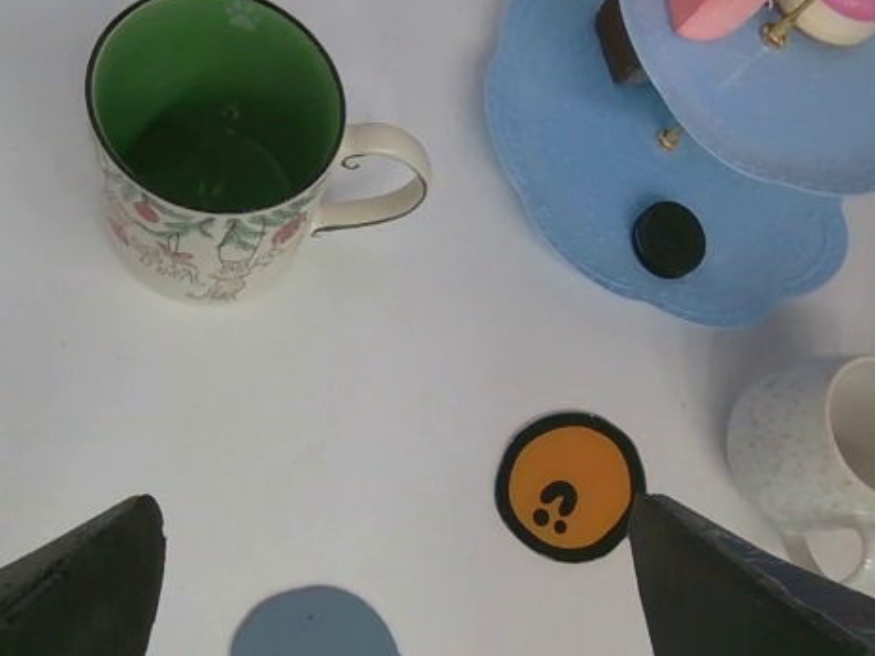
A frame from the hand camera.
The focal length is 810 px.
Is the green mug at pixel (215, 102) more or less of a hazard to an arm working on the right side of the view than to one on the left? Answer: less
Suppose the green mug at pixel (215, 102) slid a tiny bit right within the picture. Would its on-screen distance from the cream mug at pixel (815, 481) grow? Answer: no
